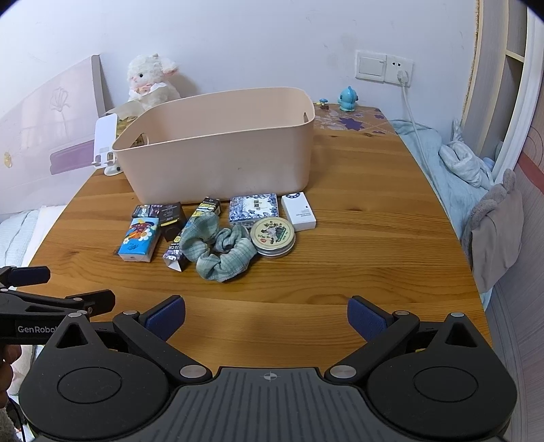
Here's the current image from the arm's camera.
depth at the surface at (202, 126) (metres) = 0.455
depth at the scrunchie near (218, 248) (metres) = 0.296
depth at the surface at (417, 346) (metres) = 0.079
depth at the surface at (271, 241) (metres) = 0.290
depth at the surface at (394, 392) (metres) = 0.046
